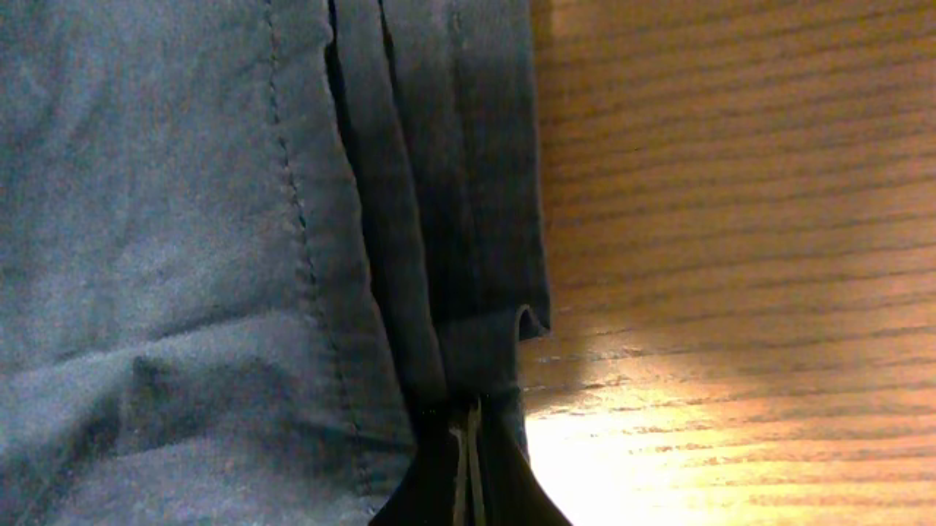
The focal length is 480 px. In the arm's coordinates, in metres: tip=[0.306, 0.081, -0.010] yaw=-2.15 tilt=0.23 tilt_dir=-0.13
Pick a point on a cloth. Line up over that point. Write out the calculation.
Cloth: pixel (274, 275)
Spot straight below the gripper: (463, 430)
Offset right in the image ≈ -0.037 m
Offset up in the image ≈ 0.032 m
Image right, in the arm's axes = (cos(yaw), sin(yaw)) = (cos(-2.15), sin(-2.15)) = (-0.547, -0.837)
Image up, in the arm's axes = (-sin(yaw), cos(yaw)) = (0.837, -0.547)
Move = offset right * image right + offset up * image up = -0.037 * (-0.547, -0.837) + 0.032 * (0.837, -0.547) = (0.047, 0.013) m
Goal = tip + move = (0.306, 0.081) + (0.047, 0.013) = (0.353, 0.094) m
Length of the move = sqrt(0.047^2 + 0.013^2) = 0.049 m
Already lined up (within 0.02 m)? 0.049 >= 0.02, so no
